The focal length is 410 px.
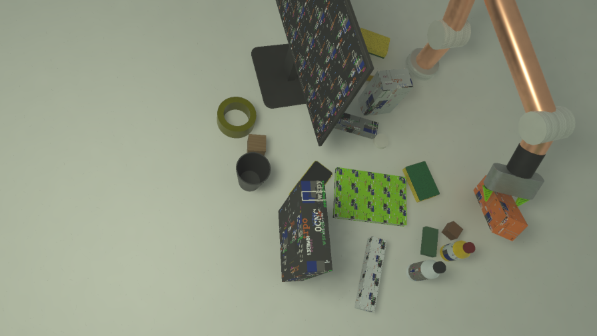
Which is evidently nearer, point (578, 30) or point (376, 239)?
point (376, 239)

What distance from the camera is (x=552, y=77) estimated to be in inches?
61.01

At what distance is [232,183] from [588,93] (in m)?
1.39

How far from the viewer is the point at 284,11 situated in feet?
3.82

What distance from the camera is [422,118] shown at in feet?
4.48

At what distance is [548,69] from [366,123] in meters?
0.83

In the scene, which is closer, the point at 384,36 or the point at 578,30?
the point at 384,36

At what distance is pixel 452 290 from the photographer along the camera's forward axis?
3.903 feet

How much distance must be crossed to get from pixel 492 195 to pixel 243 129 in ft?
2.45

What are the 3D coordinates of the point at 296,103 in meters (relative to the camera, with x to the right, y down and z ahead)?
(-0.007, -0.202, 1.275)

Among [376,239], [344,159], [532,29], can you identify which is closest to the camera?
[376,239]

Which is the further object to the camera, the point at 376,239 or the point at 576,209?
the point at 576,209

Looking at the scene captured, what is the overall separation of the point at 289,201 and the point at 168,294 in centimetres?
38.8

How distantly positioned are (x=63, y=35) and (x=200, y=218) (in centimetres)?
68.1

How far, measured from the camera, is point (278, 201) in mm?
1169

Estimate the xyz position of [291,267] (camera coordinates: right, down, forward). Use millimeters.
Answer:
(-17, 236, 971)

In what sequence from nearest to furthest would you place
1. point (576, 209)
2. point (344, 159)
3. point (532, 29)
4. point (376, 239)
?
point (376, 239) → point (344, 159) → point (576, 209) → point (532, 29)

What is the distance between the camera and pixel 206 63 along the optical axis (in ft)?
4.16

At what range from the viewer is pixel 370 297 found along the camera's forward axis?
1.09 metres

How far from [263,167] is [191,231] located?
0.26m

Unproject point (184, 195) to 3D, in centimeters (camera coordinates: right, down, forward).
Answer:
(-31.1, 7.6, 112.0)

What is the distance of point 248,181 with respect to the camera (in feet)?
3.83

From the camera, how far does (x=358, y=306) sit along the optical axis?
108.8 cm
